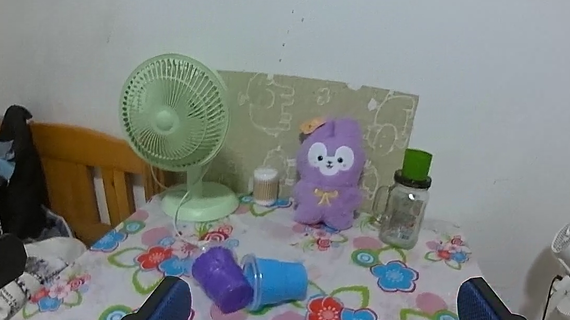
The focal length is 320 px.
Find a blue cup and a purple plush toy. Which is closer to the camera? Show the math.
Blue cup: pixel (277, 283), depth ≈ 40.5 cm
Purple plush toy: pixel (329, 173), depth ≈ 62.8 cm
Depths: 40.5 < 62.8
Closer: blue cup
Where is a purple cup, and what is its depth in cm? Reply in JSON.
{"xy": [222, 280], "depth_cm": 38.6}
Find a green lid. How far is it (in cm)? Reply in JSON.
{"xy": [417, 164], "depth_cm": 56.0}
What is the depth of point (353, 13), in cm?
59.8
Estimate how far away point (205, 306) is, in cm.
40.5
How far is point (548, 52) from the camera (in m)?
0.569
